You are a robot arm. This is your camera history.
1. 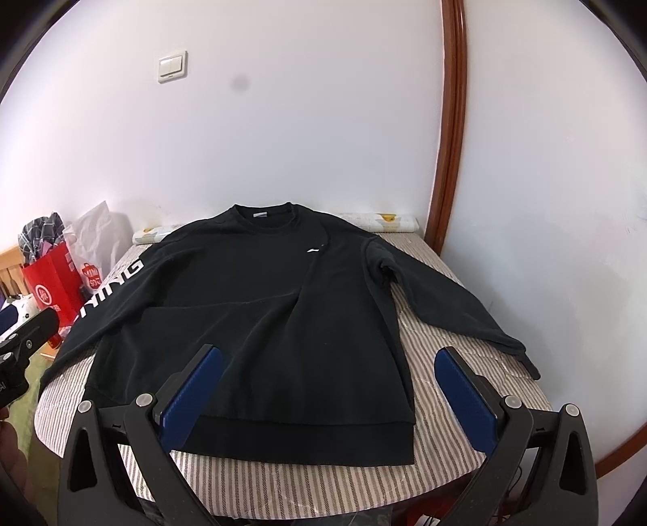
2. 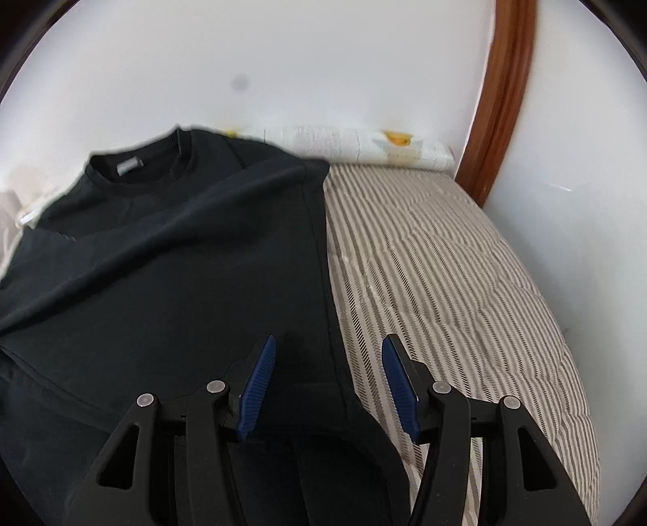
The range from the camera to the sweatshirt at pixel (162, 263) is 15.7 centimeters.
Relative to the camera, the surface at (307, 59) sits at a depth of 23.6 centimeters.
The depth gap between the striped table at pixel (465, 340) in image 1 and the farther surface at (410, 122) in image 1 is 27.0 centimeters.
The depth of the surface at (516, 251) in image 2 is 33.0 centimeters.
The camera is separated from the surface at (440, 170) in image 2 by 32.9 centimeters.
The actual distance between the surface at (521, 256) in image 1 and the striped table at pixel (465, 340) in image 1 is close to 27.2 centimeters.
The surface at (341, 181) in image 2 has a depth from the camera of 28.4 centimeters.
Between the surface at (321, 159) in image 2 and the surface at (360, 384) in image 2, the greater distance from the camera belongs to the surface at (321, 159) in image 2.
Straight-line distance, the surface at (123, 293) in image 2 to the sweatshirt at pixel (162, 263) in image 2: 4.0 centimeters.
